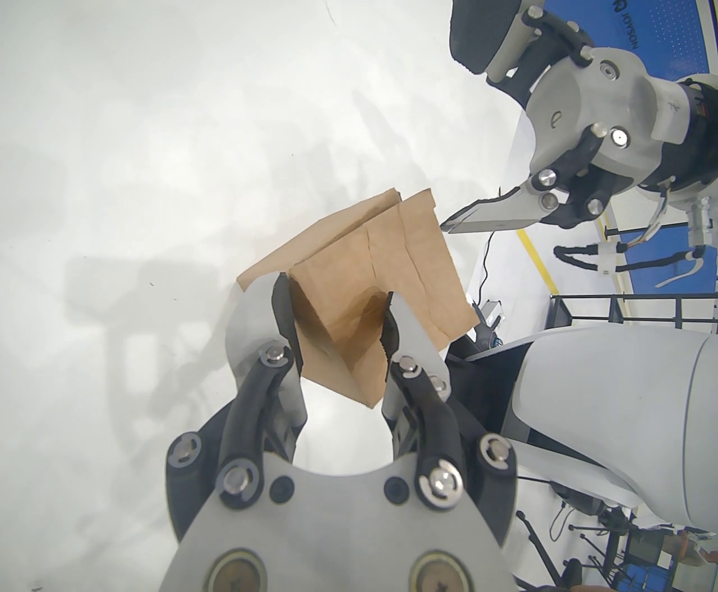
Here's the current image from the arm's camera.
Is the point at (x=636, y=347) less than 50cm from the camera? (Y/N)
Y
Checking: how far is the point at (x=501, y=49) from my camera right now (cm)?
The point at (x=501, y=49) sits about 14.2cm away.
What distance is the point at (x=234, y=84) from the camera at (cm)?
The depth is 16.6cm.
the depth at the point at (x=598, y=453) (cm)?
Maybe 28.4cm.
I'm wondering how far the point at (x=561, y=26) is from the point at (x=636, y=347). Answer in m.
Close to 0.363m.
